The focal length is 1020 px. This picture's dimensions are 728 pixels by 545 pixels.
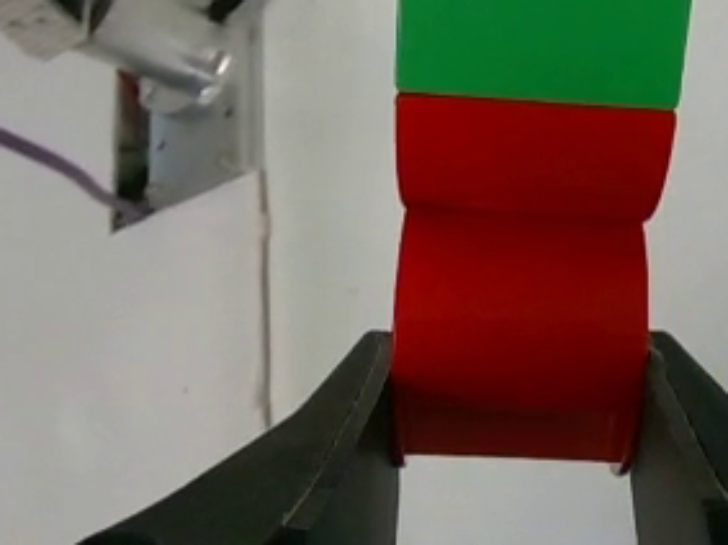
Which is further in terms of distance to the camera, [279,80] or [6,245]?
[6,245]

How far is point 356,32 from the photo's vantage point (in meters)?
0.536

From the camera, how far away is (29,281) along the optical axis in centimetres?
69.7

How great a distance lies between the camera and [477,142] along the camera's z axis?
11.6 centimetres

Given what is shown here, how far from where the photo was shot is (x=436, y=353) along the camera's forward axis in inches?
4.89

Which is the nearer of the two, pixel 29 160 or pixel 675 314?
pixel 675 314

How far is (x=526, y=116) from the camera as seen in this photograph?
11.3cm

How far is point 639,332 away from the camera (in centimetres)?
12.2

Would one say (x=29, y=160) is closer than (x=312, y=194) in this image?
No

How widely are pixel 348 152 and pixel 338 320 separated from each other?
86mm

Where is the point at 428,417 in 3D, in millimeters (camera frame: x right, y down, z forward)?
(8, 18, 129)

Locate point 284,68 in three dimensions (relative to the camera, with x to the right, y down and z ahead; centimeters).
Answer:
(-4.3, -11.4, 57.1)

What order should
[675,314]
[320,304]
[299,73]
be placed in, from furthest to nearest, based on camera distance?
[299,73]
[320,304]
[675,314]

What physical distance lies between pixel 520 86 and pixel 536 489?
12.64 inches

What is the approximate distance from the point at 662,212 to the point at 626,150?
29.0 cm

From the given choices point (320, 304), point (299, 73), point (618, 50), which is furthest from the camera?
point (299, 73)

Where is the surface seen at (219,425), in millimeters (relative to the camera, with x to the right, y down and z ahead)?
(-71, 77, 540)

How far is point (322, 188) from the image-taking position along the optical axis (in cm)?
53.1

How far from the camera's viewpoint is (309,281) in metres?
0.524

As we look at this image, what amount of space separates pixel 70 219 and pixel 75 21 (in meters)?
0.176

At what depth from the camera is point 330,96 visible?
0.540m

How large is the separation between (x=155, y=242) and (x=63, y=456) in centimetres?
13.7

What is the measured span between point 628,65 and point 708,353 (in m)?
0.281
